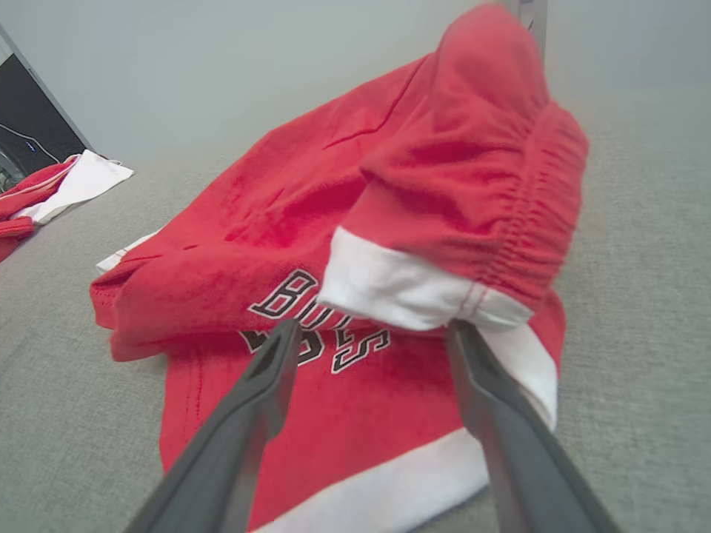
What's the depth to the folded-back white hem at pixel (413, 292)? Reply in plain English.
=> That's 89 millimetres.
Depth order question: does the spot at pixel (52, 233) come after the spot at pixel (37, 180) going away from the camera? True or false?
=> false
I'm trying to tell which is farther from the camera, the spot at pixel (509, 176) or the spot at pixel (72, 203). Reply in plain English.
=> That's the spot at pixel (72, 203).
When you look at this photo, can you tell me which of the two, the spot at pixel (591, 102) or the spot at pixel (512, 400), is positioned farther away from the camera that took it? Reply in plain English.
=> The spot at pixel (591, 102) is further.
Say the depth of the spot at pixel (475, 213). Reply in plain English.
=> 82 millimetres or so.
